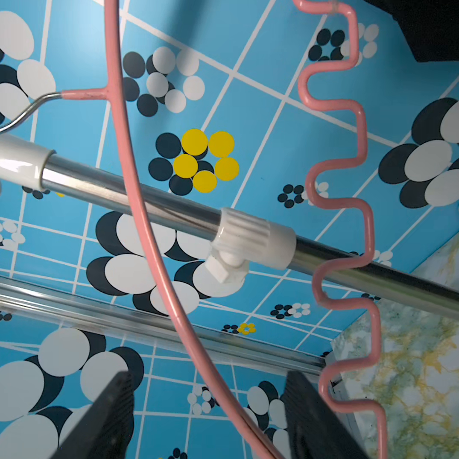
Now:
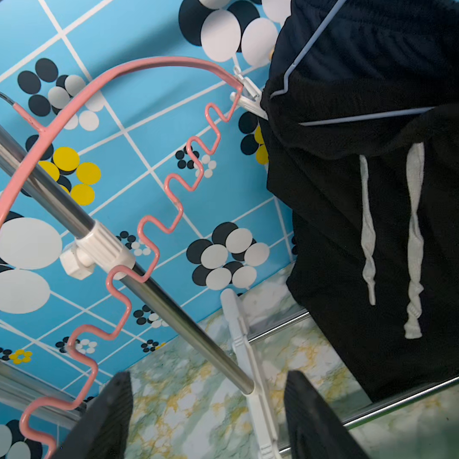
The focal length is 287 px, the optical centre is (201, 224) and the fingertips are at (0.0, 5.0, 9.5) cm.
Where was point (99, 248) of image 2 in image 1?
[239, 242]
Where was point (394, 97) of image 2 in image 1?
out of view
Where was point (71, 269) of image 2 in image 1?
[221, 276]
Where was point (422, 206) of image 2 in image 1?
out of view
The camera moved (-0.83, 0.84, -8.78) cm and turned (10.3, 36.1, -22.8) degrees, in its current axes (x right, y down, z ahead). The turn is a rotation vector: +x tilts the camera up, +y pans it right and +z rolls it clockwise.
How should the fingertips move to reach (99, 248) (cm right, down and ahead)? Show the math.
In image 1: (239, 242)
Lens distortion: small
With the camera's turn undone = (239, 242) rotated by (-10.3, -36.1, 22.8) degrees = (23, 276)
Parallax in x = 23 - 99 = -76 px
Pixels from centre = 23 - 201 = -178 px
Depth = (focal length * move right - pixels from centre * move ahead) / parallax = (287 * (-0.83) - (-178) * (-8.78)) / (-76) = (-238.21 - 1562.84) / (-76) = -1801.05 / (-76) = 23.7 cm
Right of the camera ~ -8.4 cm
Down from the camera ~ 1.8 cm
Offset = (right, down, depth) - fingertips = (-8.4, 1.8, 23.7) - (0.0, 5.0, 9.5) = (-8.4, -3.2, 14.2) cm
Would closing now pinch that exact spot? no
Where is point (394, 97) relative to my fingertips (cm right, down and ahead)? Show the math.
In image 1: out of view, so can't triangulate
Depth ~ 21.1 cm
Right of the camera ~ 14.2 cm
Down from the camera ~ -8.7 cm
Offset = (right, down, depth) - fingertips = (14.2, -8.7, 21.1) - (0.0, 5.0, 9.5) = (14.2, -13.7, 11.6) cm
Would closing now pinch that exact spot? no
